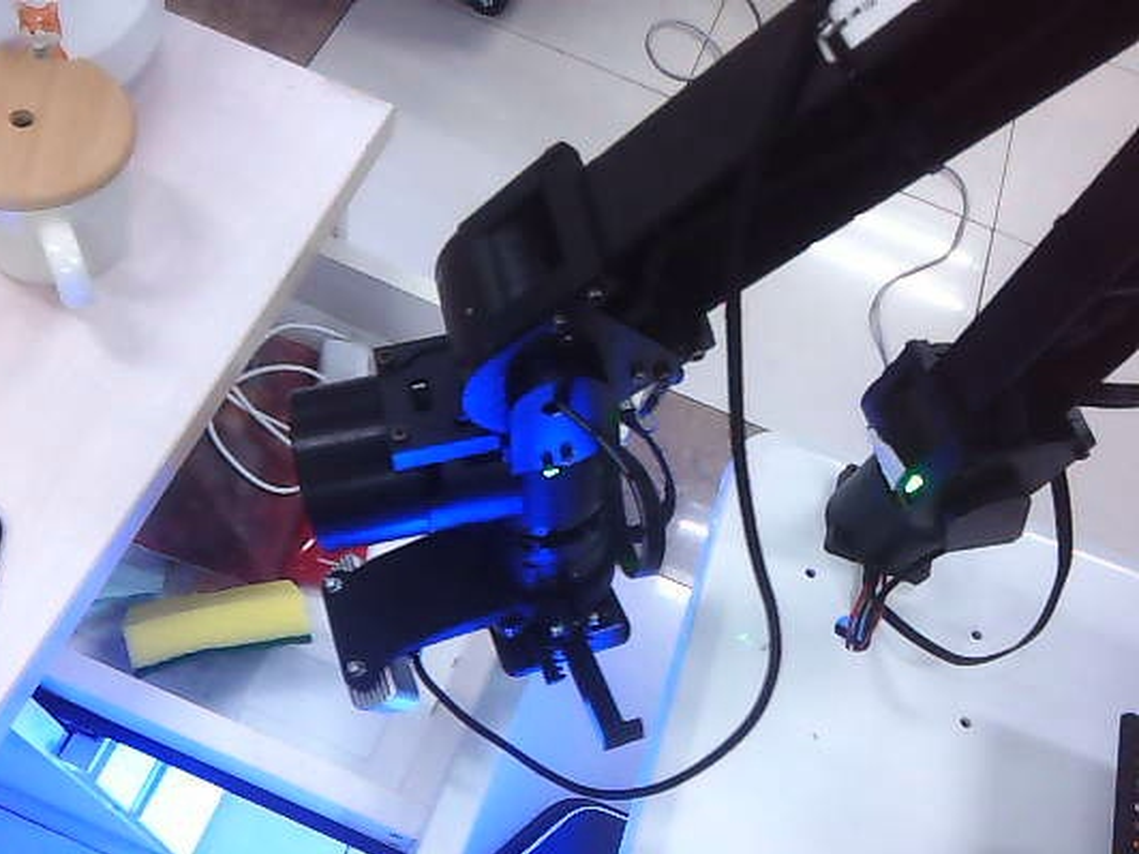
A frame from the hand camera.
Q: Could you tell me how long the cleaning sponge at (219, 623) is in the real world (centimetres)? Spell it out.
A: Ten centimetres.
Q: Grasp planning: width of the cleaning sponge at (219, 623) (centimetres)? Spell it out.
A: Four centimetres.
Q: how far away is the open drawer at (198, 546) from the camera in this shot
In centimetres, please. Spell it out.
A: Sixty-three centimetres.
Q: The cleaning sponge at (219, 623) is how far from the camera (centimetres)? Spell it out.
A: Fifty-six centimetres.
